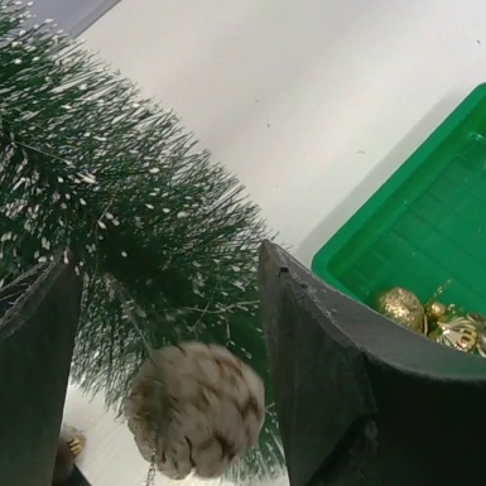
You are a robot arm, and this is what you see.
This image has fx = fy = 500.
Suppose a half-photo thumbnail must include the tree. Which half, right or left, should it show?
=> Left
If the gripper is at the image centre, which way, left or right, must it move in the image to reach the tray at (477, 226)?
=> Right
